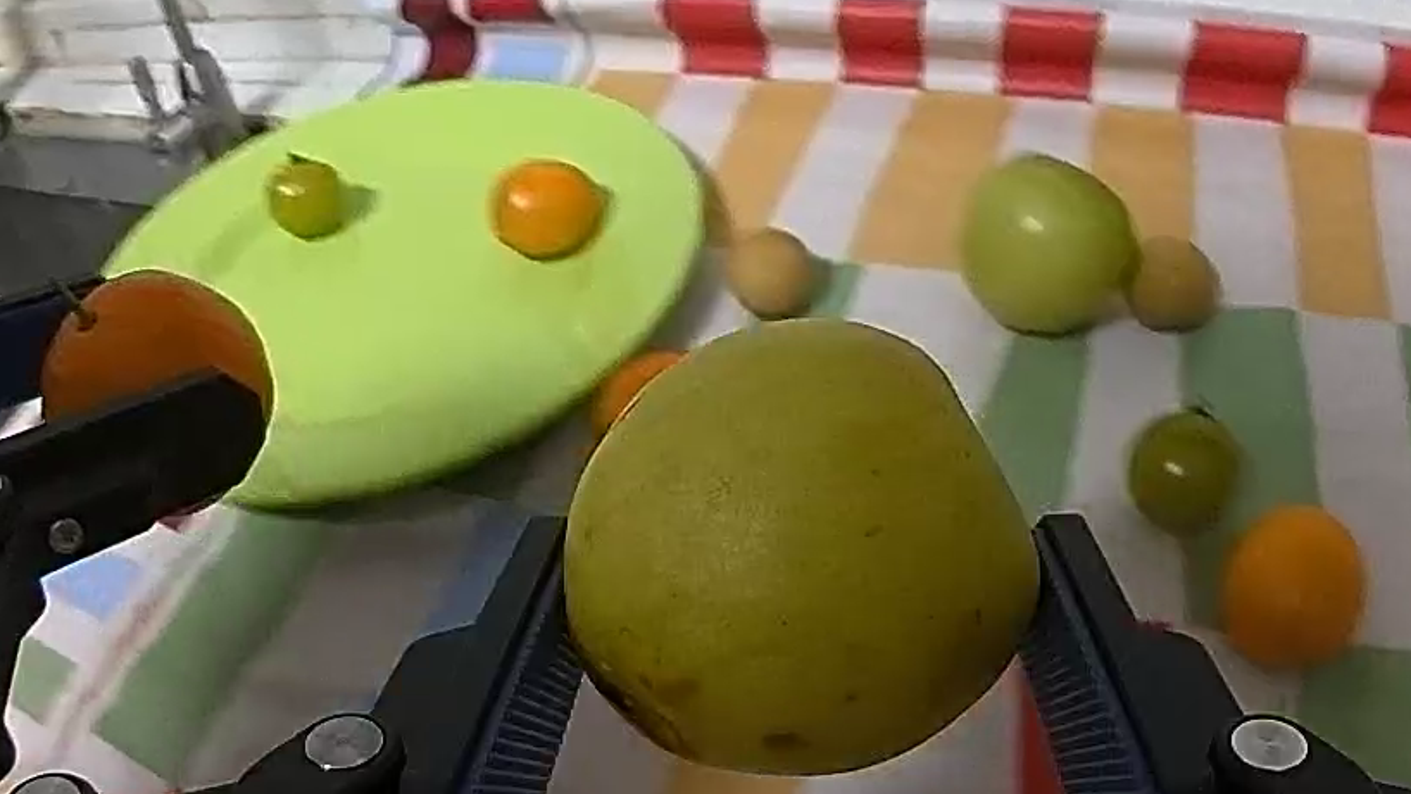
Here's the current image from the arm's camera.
### please estimate depth for the green tomato at (1185, 465)
I need it in centimetres.
23.0

### What's the green apple at (1042, 230)'s width? I need it in centimetres.
4.8

### How wide do my fingers need to spread to hold the large yellow-green fruit at (802, 565)? I need it in centimetres.
4.6

### What distance is the green apple at (1042, 230) from the camera at? I need it in centimetres.
27.8

### What is the true 3D distance from the green apple at (1042, 230) to the green tomato at (1185, 465)? I need it in centimetres.
7.6

